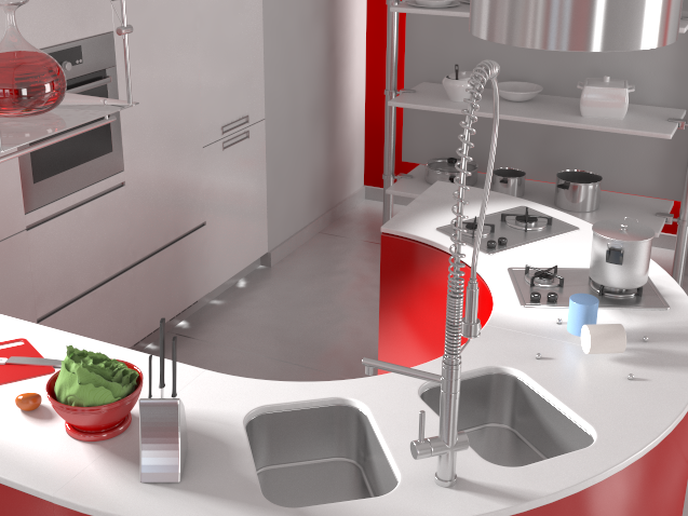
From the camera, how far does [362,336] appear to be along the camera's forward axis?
15.3 feet

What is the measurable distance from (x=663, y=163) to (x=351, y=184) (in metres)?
1.97

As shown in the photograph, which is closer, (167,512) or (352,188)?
(167,512)

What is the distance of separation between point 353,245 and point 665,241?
1834 mm

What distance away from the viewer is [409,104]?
5140 millimetres

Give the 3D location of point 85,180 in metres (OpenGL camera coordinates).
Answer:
(-1.04, 0.31, -3.84)

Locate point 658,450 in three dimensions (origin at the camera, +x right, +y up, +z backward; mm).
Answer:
(754, -461, -2351)

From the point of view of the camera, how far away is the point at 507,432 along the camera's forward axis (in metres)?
2.67

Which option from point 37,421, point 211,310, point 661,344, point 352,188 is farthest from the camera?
point 352,188

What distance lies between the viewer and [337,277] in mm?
5280

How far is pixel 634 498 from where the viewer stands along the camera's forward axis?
2.33 meters

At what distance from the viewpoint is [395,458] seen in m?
2.24

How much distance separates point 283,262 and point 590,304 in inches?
116

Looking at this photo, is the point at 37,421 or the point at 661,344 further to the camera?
the point at 661,344

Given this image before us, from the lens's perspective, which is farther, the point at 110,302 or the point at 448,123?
the point at 448,123

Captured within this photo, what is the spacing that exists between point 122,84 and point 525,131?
253 cm

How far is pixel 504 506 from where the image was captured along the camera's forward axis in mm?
2083

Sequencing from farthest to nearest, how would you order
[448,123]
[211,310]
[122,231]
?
[448,123] → [211,310] → [122,231]

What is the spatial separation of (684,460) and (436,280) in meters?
1.16

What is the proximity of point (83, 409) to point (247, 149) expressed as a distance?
291cm

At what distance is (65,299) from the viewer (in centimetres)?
386

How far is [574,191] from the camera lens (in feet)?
16.5

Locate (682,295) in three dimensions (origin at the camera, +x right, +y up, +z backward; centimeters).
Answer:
(106, -12, -306)
